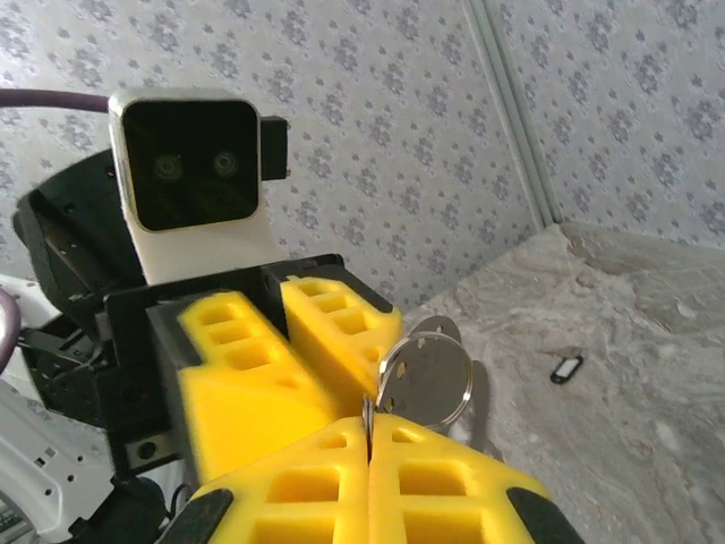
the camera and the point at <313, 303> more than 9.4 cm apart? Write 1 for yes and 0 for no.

1

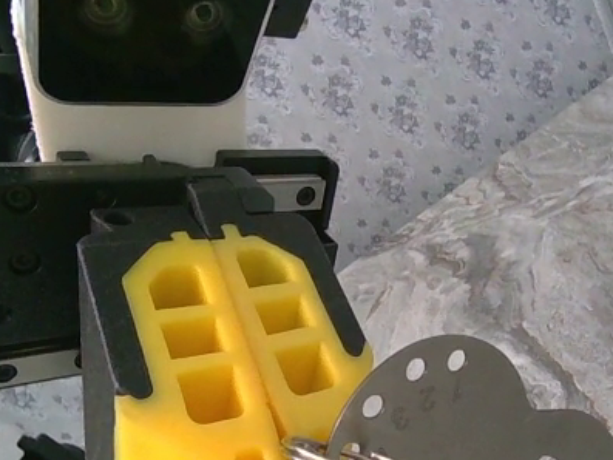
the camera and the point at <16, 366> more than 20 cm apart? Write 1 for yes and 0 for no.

0

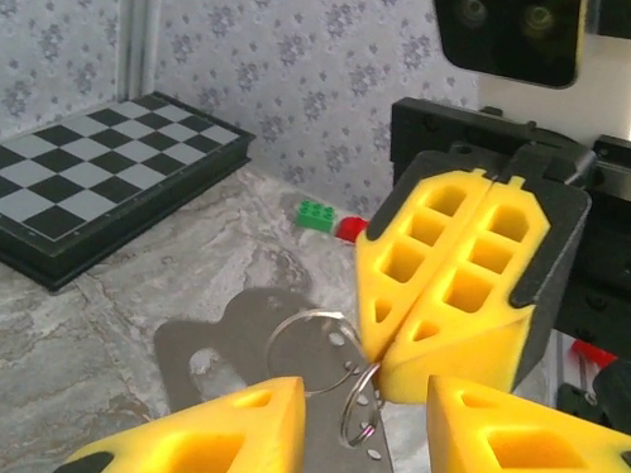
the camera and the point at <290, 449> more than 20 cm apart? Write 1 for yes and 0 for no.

0

